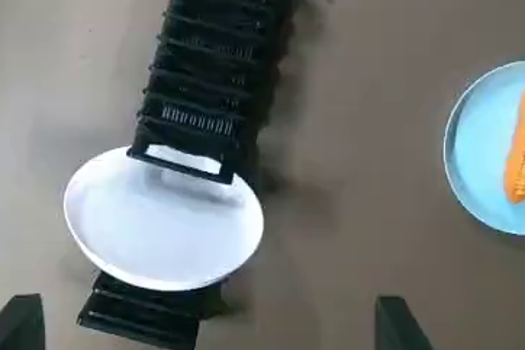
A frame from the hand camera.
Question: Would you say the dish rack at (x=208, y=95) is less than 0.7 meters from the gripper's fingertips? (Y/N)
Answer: Y.

